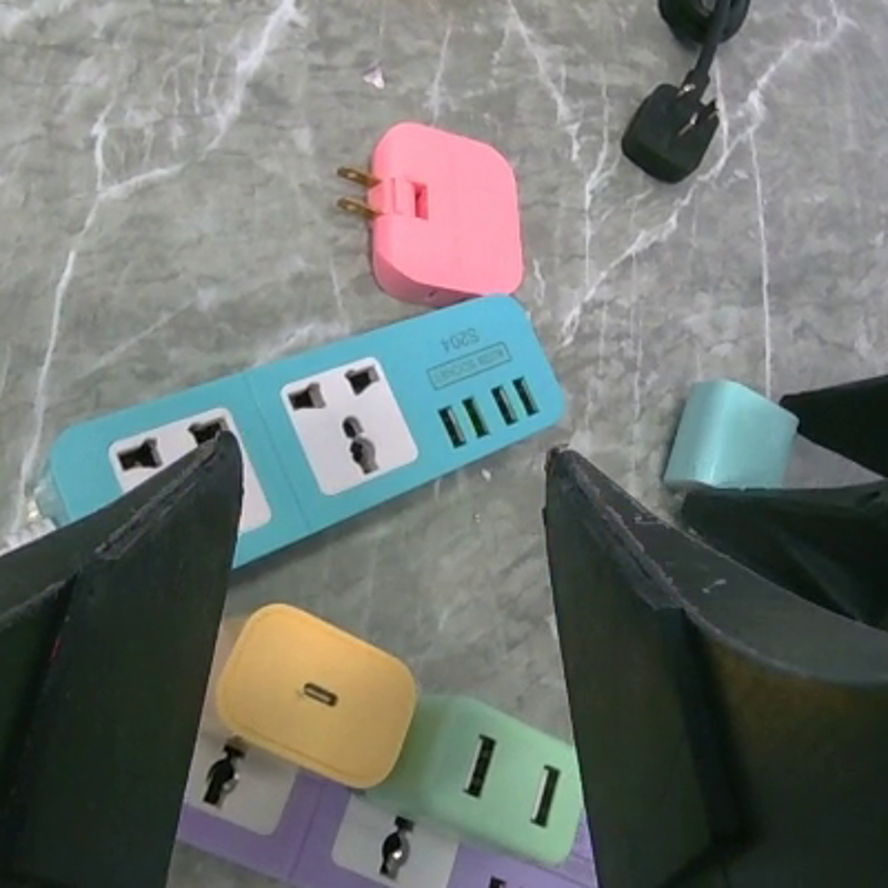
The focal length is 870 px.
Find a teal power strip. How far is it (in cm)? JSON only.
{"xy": [347, 422], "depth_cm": 25.6}
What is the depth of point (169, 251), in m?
0.274
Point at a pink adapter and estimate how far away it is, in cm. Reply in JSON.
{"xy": [440, 200], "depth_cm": 31.3}
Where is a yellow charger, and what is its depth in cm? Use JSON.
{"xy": [307, 693], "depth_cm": 17.9}
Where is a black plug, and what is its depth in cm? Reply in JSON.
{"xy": [673, 127], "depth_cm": 38.3}
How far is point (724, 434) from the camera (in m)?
0.329
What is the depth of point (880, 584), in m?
0.268
